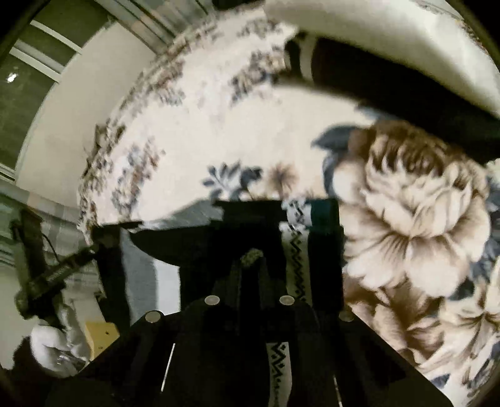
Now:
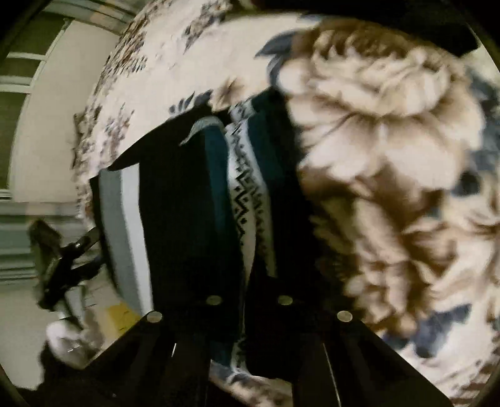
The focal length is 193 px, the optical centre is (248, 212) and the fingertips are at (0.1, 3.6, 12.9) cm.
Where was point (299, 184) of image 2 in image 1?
[338, 288]
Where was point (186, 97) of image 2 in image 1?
[229, 164]
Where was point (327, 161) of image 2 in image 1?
[361, 272]
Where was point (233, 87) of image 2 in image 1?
[285, 175]
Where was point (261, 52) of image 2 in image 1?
[317, 143]
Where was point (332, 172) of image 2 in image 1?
[363, 282]
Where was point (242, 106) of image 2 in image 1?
[300, 210]
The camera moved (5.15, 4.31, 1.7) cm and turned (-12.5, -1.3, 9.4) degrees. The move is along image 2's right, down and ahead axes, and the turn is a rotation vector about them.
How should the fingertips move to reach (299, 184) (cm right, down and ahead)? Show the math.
In image 1: (338, 288)
Lens distortion: too large to triangulate
Depth by eye ≈ 14.8 cm
Right of the camera = (x - centre x) · depth / focal length = (299 - 248) · 14.8 / 193 = 3.9 cm
Down from the camera = (y - centre y) · depth / focal length = (184 - 212) · 14.8 / 193 = -2.1 cm
From the fingertips = (right, down, depth) - fingertips = (3.9, -2.1, 14.8) - (0.1, 3.6, 12.9) = (3.8, -5.7, 1.9) cm
Between the fingers? no
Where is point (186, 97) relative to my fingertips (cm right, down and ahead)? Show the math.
In image 1: (229, 164)
Lens distortion: too large to triangulate
Depth by eye ≈ 21.9 cm
Right of the camera ≈ -8.5 cm
Down from the camera ≈ -15.6 cm
From the fingertips = (right, down, depth) - fingertips = (-8.5, -15.6, 21.9) - (0.1, 3.6, 12.9) = (-8.6, -19.2, 9.0) cm
Between the fingers? no
